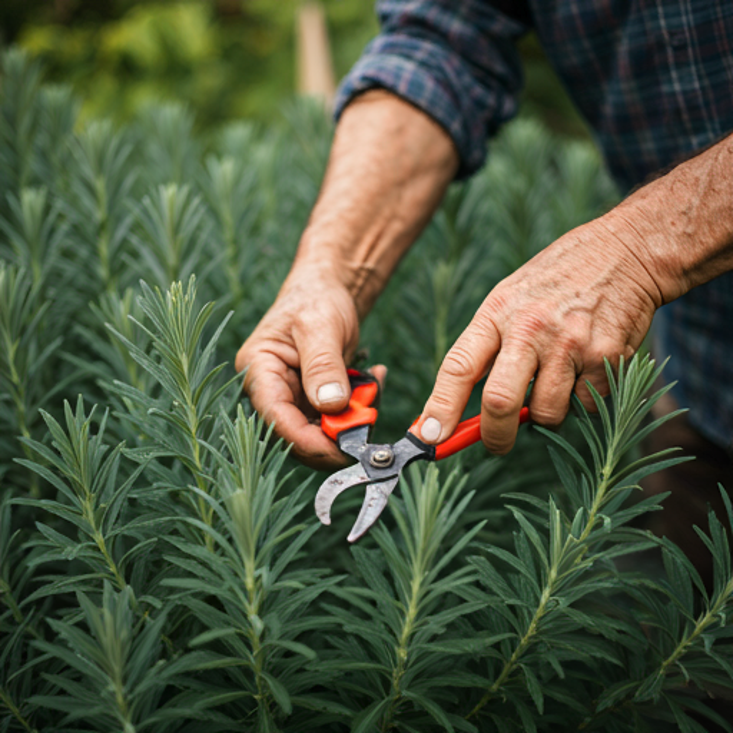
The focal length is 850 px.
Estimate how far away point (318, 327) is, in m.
0.655
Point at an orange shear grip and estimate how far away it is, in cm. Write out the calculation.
Pixel: (467, 435)
Edge pixels: (435, 451), (528, 408)
Span in the image = √((528 - 435)² + (451 - 408)²) = 102 px
Actual span ≈ 7.2 cm
Depth = focal length · actual span / span in the image = 850 · 7.2 / 102 = 60.0 cm
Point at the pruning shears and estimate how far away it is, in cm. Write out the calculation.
Pixel: (378, 455)
Edge pixels: (315, 496), (524, 407)
Span in the image = √((524 - 315)² + (496 - 407)²) = 227 px
Actual span ≈ 15.8 cm
Depth = focal length · actual span / span in the image = 850 · 15.8 / 227 = 59.2 cm
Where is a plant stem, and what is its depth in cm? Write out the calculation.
Pixel: (551, 583)
Edge pixels: (468, 717), (614, 437)
Span in the image = √((614 - 468)² + (717 - 437)²) = 316 px
Actual span ≈ 19.2 cm
Depth = focal length · actual span / span in the image = 850 · 19.2 / 316 = 51.6 cm
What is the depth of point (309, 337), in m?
0.648
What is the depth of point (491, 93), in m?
0.885
